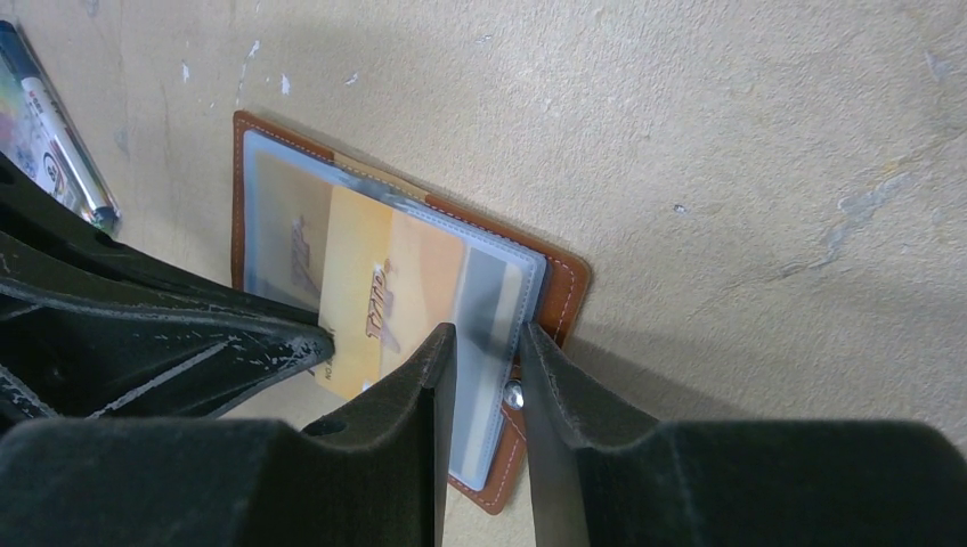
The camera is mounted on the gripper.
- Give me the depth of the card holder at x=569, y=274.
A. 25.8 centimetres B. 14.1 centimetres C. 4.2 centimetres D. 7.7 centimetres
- B
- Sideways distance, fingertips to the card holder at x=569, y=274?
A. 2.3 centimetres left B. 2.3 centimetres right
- B
